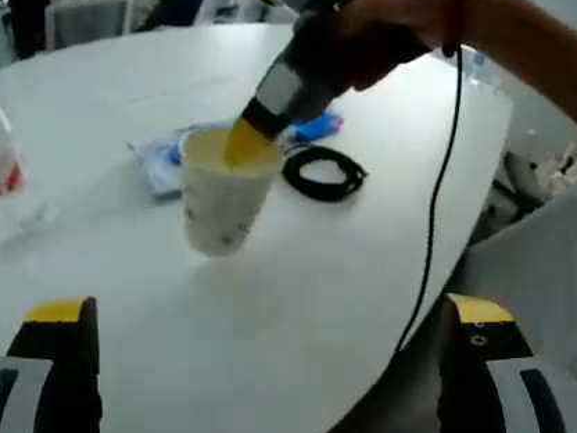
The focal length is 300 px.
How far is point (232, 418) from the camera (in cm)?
15.9
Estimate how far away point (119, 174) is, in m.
0.345
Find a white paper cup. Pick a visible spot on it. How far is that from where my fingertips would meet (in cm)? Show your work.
Where the fingertips would meet: at (260, 292), depth ≈ 12.4 cm
White paper cup: at (222, 197), depth ≈ 18.9 cm
Forward = object depth - fingertip depth = 18.9 - 12.4 = 6.5 cm
Right of the fingertips ≈ -2.6 cm
Down from the fingertips ≈ -3.8 cm
Straight-line distance = √(forward² + right² + down²) = √(6.5² + (-2.6)² + (-3.8)²) = 8.0 cm
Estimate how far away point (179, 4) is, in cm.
190.2
